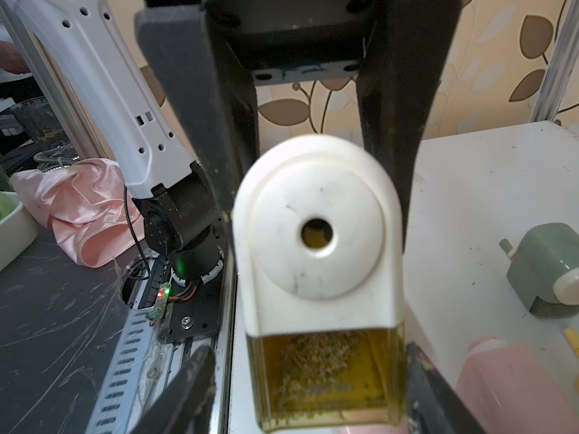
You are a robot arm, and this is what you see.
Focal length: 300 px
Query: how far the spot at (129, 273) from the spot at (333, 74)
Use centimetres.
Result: 42.8
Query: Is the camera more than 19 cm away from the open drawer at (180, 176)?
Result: Not found.
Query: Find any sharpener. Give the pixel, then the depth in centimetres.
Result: (317, 299), 8.5 cm
